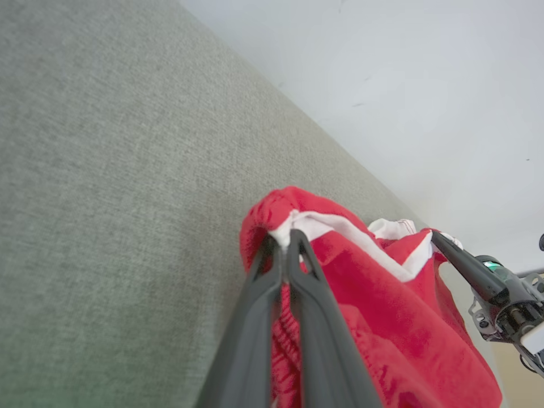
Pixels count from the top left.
The distance from the camera to the spot at 449,65 is 38.3 cm.
Along the camera's viewing axis, the spot at 171,166 is 14.6 cm out.
From the viewpoint of this photo, the spot at 76,63 is 13.4 cm away.
The spot at 41,79 has a depth from the camera of 11.8 cm.
